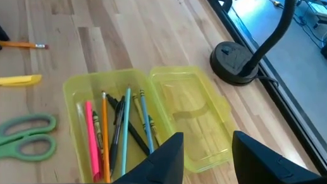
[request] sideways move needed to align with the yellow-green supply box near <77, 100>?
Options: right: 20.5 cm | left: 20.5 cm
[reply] left: 20.5 cm
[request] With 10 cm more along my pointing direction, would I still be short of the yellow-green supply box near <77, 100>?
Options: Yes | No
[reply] Yes
